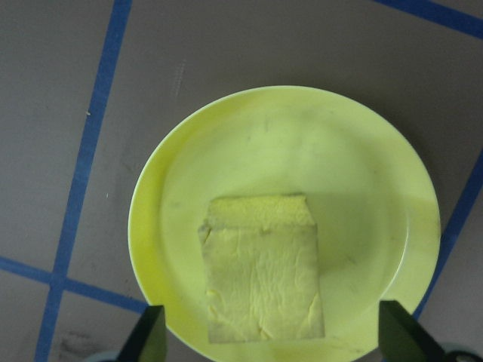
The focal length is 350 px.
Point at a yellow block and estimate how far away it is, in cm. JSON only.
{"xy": [264, 271], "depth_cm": 16.6}
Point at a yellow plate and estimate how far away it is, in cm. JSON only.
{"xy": [363, 166], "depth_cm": 21.1}
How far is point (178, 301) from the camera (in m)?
0.230
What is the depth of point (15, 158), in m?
0.223
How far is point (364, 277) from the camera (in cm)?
22.8
